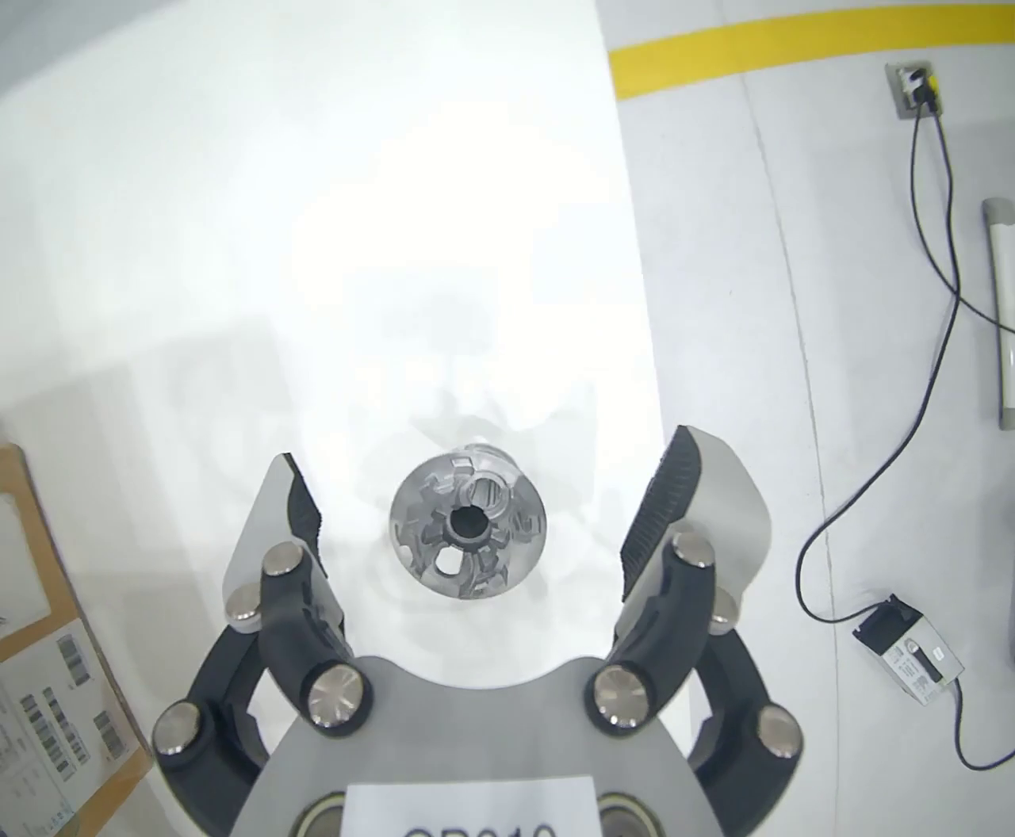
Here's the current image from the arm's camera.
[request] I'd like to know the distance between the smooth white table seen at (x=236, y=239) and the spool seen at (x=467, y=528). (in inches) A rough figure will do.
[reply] 7 inches
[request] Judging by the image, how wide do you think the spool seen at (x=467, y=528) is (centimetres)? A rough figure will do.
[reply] 6 centimetres
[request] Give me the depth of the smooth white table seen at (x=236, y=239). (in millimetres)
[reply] 177 millimetres
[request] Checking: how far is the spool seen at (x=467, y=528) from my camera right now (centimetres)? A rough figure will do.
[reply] 14 centimetres
